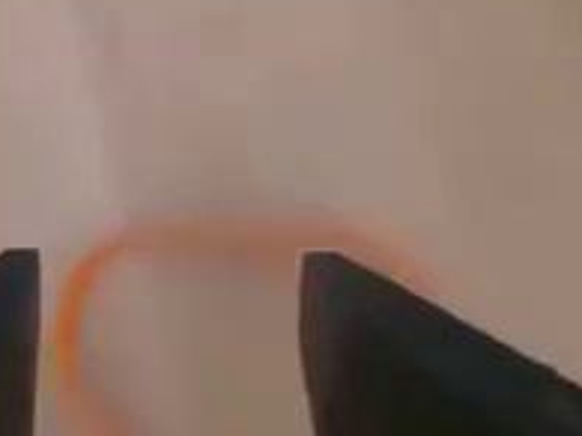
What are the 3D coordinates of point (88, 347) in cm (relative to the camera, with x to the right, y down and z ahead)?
(-3.4, 2.1, 15.9)

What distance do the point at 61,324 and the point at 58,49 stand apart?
47 millimetres

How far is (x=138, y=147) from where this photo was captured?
0.163m

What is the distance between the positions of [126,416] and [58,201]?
3.7 centimetres

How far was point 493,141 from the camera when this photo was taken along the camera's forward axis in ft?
0.551

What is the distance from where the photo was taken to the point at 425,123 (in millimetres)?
167

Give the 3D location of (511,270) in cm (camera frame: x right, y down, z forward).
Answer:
(3.4, 0.8, 16.6)

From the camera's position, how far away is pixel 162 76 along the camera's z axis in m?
0.165

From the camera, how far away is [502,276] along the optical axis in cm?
16.6

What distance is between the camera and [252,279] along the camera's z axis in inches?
6.39

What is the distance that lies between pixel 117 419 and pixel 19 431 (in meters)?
0.071

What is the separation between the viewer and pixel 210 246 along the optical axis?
162 mm

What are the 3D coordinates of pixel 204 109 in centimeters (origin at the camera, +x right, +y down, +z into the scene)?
(-1.5, -1.9, 16.4)

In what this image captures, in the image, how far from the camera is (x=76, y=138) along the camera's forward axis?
16.2 centimetres

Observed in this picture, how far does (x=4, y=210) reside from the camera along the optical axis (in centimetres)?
16.0
